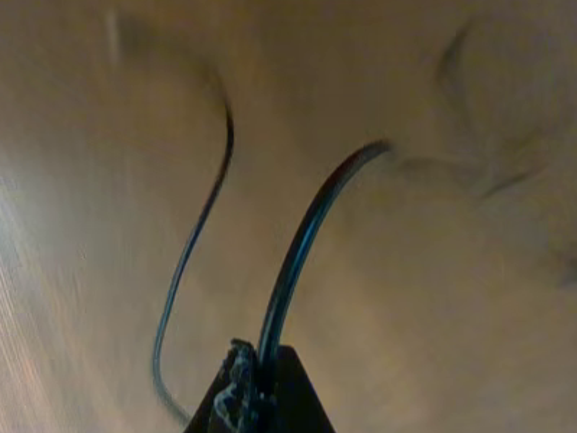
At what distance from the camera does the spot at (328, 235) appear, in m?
0.30
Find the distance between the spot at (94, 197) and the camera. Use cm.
30
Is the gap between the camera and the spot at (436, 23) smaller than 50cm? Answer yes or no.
yes
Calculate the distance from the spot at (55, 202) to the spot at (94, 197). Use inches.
1
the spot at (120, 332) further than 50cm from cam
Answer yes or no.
no
